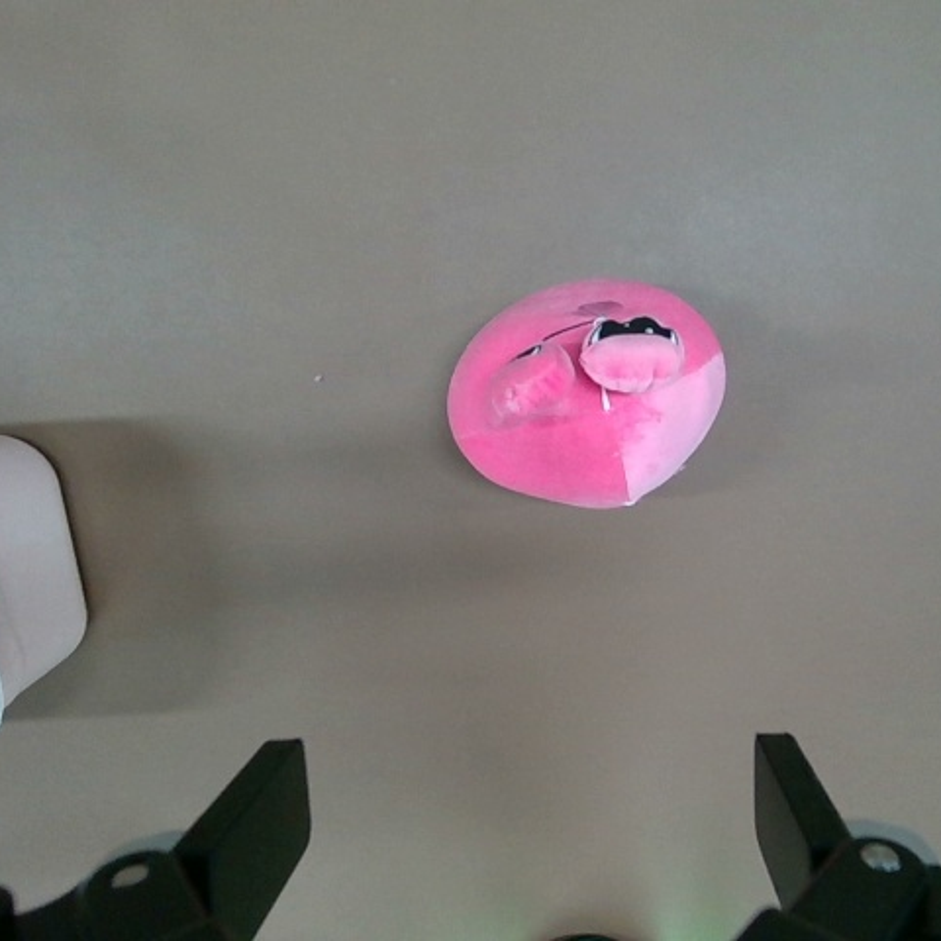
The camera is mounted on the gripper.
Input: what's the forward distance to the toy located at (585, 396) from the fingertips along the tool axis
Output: 11.0in ahead.
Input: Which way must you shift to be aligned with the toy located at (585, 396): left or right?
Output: The toy located at (585, 396)? right.
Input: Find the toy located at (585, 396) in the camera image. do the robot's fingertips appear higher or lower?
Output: The robot's fingertips are lower in the camera image.
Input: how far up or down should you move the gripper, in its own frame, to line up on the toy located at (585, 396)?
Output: Jog 2.8in up.
